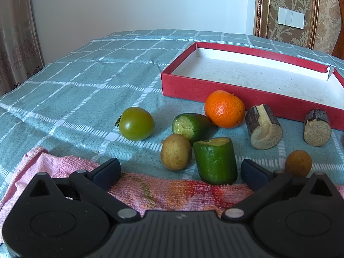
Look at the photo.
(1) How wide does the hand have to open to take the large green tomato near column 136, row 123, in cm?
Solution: approx. 3.5 cm
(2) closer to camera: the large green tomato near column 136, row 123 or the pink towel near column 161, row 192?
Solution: the pink towel
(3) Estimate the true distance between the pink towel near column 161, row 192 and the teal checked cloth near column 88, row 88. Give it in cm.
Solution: approx. 23.8 cm
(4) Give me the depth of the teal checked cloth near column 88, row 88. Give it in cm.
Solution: approx. 28.0 cm
